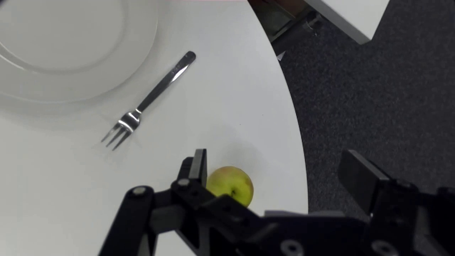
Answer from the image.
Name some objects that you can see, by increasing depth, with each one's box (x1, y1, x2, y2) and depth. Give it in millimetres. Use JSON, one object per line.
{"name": "white plate", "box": [0, 0, 157, 102], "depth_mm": 319}
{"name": "yellow-green apple", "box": [206, 166, 253, 207], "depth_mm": 332}
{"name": "silver metal fork", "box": [101, 51, 196, 151], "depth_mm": 349}

